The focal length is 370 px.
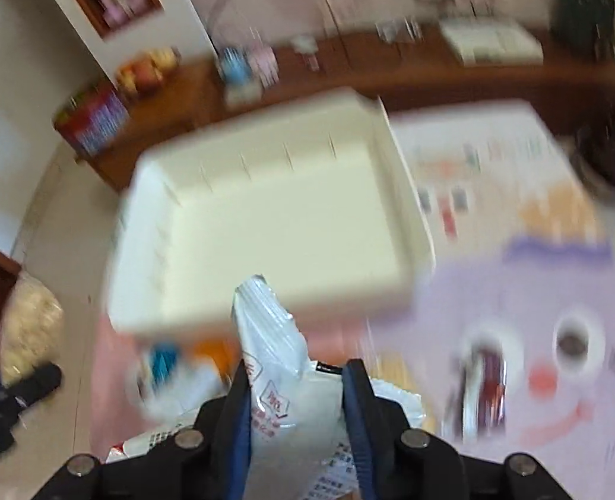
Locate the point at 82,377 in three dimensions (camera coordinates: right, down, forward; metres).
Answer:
(-0.874, 0.481, 1.151)

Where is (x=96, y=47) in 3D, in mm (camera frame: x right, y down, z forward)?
(-808, -808, 1077)

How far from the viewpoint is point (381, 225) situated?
0.396 meters

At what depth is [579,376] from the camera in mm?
258

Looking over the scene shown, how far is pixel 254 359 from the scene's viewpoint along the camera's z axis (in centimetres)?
10.9

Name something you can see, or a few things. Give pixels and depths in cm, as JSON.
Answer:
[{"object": "white snack packet", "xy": [292, 401], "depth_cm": 10.3}]

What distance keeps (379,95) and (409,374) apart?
3.204 ft

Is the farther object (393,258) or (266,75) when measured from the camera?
(266,75)

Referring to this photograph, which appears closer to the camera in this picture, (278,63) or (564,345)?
(564,345)

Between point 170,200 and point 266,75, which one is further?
point 266,75

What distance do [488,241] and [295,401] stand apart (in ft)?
1.069

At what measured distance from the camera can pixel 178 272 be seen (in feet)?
1.413

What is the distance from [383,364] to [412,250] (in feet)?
0.364

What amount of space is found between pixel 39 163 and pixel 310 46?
1.868m

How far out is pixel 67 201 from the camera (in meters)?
1.787

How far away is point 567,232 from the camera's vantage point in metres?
0.334

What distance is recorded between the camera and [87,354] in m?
1.200

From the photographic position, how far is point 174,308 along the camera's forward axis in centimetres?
40.4
